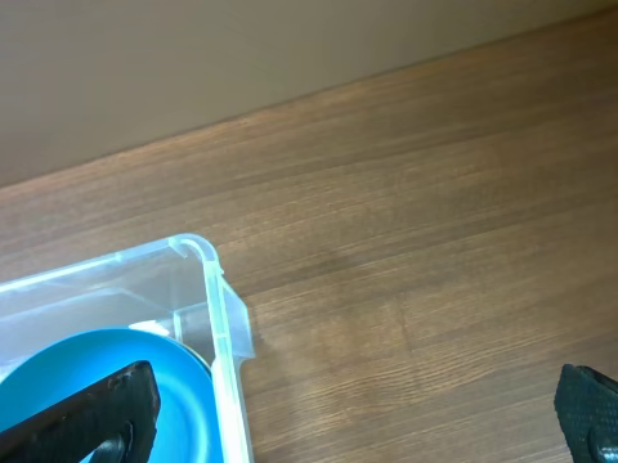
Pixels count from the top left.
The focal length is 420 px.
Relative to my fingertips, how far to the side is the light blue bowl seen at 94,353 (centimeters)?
Best guess: 24.4 cm to the left.
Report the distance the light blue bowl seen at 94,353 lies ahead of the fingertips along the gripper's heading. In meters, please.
Close to 0.216 m.
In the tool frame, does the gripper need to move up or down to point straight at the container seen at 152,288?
It's down.
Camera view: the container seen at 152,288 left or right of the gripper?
My answer: left.
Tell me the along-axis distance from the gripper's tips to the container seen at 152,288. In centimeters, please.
24.3 cm ahead.
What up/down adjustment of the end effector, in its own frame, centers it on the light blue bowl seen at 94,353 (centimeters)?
Move the gripper 18.1 cm down.
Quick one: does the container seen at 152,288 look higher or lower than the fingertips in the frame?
In the frame, the container seen at 152,288 appears higher than the fingertips.
